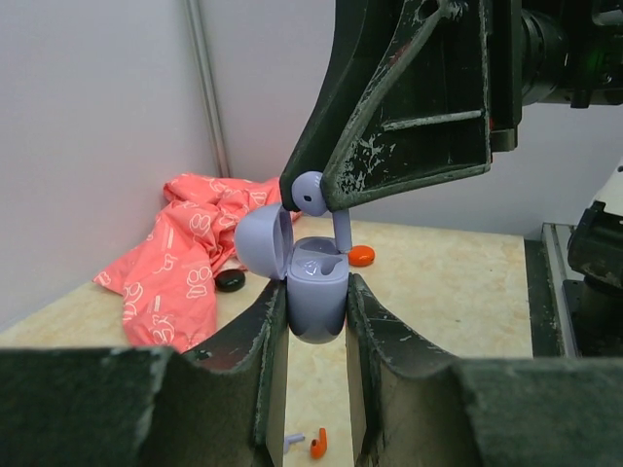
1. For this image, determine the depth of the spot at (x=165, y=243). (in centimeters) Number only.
64.3
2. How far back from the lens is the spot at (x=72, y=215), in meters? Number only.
0.647
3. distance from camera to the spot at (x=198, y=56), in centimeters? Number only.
84.8
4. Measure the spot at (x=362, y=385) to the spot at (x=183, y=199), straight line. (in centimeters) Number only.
78.0
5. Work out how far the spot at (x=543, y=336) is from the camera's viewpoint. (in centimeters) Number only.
46.2
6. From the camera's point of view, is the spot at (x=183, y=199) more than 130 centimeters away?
no
